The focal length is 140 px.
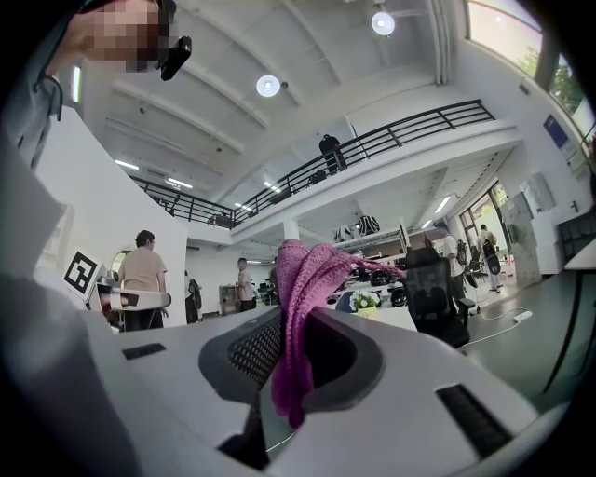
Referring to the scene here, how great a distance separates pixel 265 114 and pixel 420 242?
7.78m

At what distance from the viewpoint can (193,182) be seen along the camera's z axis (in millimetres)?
5841

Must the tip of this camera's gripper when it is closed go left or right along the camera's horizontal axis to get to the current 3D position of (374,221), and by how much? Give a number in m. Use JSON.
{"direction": "right", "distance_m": 1.332}

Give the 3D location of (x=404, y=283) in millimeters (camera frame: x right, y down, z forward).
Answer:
(1088, 477, 1176)

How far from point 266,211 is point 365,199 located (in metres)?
2.34

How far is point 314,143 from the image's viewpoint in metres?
5.04

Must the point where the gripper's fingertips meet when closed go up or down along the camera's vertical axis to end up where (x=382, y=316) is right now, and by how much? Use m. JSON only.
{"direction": "down", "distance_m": 0.445}

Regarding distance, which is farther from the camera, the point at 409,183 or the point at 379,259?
the point at 409,183

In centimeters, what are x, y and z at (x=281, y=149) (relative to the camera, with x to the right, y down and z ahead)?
(-46.1, -271.0, 397.8)

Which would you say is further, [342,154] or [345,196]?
[342,154]

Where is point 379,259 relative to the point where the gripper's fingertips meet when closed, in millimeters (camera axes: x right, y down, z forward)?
(1292, 305, 1878)

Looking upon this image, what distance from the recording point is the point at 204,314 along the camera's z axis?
3.96m

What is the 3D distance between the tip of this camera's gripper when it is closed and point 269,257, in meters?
6.51

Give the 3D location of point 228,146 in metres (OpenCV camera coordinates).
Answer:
(-2.674, -3.537, 4.695)

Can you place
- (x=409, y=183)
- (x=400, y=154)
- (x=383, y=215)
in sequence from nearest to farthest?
(x=400, y=154) → (x=409, y=183) → (x=383, y=215)

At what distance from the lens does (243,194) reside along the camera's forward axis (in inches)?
298.08

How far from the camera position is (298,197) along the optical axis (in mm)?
2878

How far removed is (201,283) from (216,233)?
1.91m

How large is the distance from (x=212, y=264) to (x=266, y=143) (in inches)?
189.09

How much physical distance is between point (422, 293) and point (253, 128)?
20.385 ft

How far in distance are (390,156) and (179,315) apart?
420.2 cm

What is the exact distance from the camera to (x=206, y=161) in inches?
197.31

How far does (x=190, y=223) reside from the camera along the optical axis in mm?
3462

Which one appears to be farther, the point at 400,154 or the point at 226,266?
the point at 226,266

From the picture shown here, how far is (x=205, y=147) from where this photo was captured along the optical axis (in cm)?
444.6

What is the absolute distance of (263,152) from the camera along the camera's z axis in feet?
14.43

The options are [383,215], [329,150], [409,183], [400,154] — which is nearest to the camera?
[400,154]
